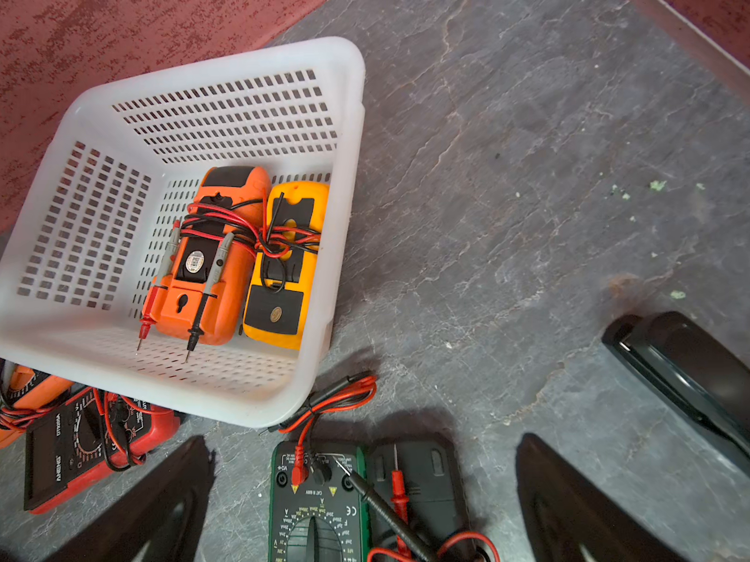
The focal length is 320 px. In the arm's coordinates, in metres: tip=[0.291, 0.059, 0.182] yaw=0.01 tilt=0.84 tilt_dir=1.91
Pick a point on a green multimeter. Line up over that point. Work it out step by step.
Green multimeter: at (318, 511)
Going straight down, the gripper lands at: (433, 413)
Offset right in the image ≈ -0.089 m
Offset up in the image ≈ -0.067 m
Image right, in the arm's axes = (cos(yaw), sin(yaw)) = (cos(0.01), sin(0.01)) = (1.000, 0.010)
Image up, in the arm's axes = (-sin(yaw), cos(yaw)) = (-0.010, 1.000)
Move = offset right × image right + offset up × image up = -0.089 × (1.000, 0.010) + (-0.067) × (-0.010, 1.000) = (-0.088, -0.068) m
New position = tip + move = (0.291, 0.059) + (-0.088, -0.068) = (0.203, -0.009) m
Length of the move = √((-0.088)² + (-0.068)²) = 0.111 m
Lined up already (within 0.02 m)? 0.111 ≥ 0.02, so no
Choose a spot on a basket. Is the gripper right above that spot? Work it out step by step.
Basket: at (343, 146)
Going straight down, the gripper lands at: (433, 413)
Offset right in the image ≈ -0.032 m
Offset up in the image ≈ 0.157 m
Image right, in the arm's axes = (cos(yaw), sin(yaw)) = (cos(0.01), sin(0.01)) = (1.000, 0.010)
Image up, in the arm's axes = (-sin(yaw), cos(yaw)) = (-0.010, 1.000)
Move = offset right × image right + offset up × image up = -0.032 × (1.000, 0.010) + 0.157 × (-0.010, 1.000) = (-0.034, 0.157) m
New position = tip + move = (0.291, 0.059) + (-0.034, 0.157) = (0.257, 0.216) m
Length of the move = √((-0.034)² + 0.157²) = 0.161 m
Lined up (within 0.02 m)? 0.161 ≥ 0.02, so no
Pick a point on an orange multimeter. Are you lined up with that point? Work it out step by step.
Orange multimeter: at (205, 272)
Going straight down, the gripper lands at: (433, 413)
Offset right in the image ≈ -0.191 m
Offset up in the image ≈ 0.111 m
Image right, in the arm's axes = (cos(yaw), sin(yaw)) = (cos(0.01), sin(0.01)) = (1.000, 0.010)
Image up, in the arm's axes = (-sin(yaw), cos(yaw)) = (-0.010, 1.000)
Move = offset right × image right + offset up × image up = -0.191 × (1.000, 0.010) + 0.111 × (-0.010, 1.000) = (-0.192, 0.109) m
New position = tip + move = (0.291, 0.059) + (-0.192, 0.109) = (0.099, 0.168) m
Length of the move = √((-0.192)² + 0.109²) = 0.221 m
Lined up (within 0.02 m)? 0.221 ≥ 0.02, so no
